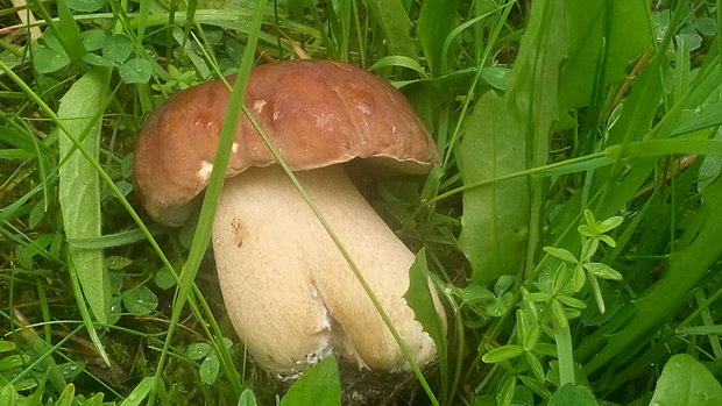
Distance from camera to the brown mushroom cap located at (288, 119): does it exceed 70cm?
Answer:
No.
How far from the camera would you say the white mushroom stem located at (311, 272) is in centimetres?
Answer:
48.7
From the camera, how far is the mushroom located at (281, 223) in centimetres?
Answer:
49.2
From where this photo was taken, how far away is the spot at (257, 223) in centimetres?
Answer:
49.4
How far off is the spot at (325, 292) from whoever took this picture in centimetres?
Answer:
48.7
